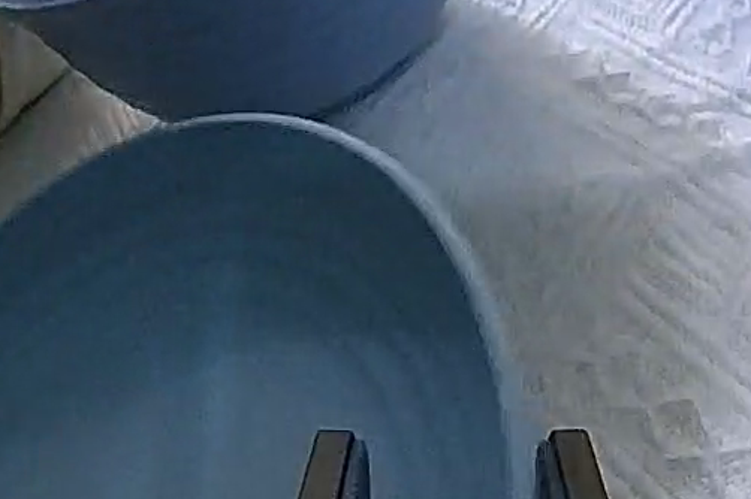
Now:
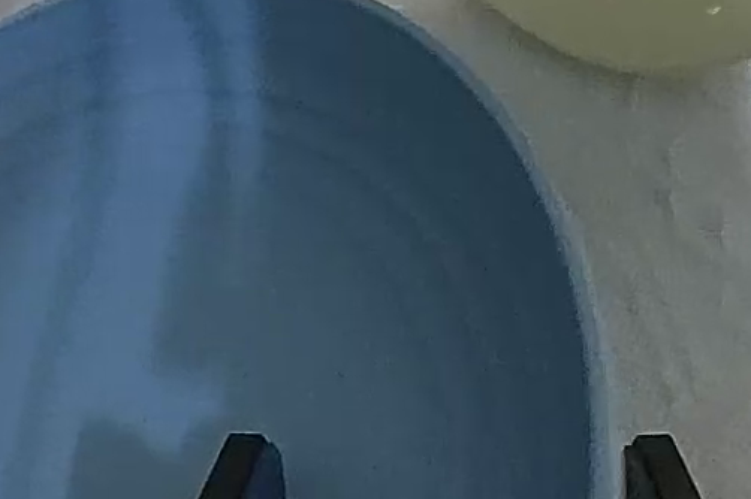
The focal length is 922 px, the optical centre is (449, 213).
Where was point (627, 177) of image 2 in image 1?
out of view
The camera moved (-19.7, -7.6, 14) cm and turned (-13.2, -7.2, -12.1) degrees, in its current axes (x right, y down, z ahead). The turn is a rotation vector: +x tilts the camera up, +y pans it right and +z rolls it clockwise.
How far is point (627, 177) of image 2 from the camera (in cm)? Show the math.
Match in image 1: out of view, so can't triangulate
Depth ≈ 16.6 cm
